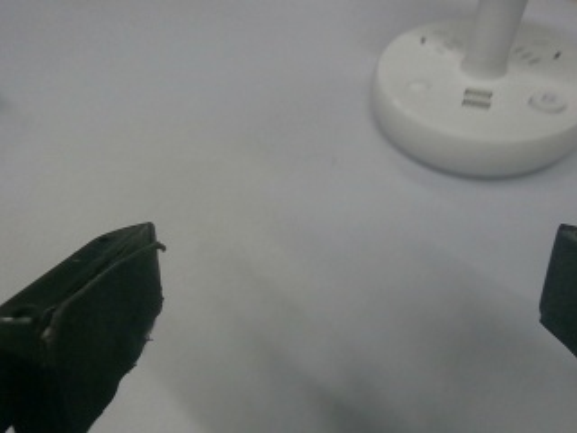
Query: Measure the spot at (505,132) to the spot at (145,67), straight line.
A. 12.2 centimeters
B. 5.9 centimeters
C. 25.5 centimeters
D. 53.1 centimeters
Result: C
Query: Depth of the spot at (421,69) from the viewer?
A. 13.2 centimeters
B. 5.1 centimeters
C. 21.4 centimeters
D. 8.2 centimeters
Result: C
Query: From the camera, how far is the spot at (563,253)?
A. 7.8 centimeters
B. 4.0 centimeters
Result: A
Query: Out of the spot at (505,132) and the spot at (145,67), which one is the farther away?
A. the spot at (505,132)
B. the spot at (145,67)
Result: B
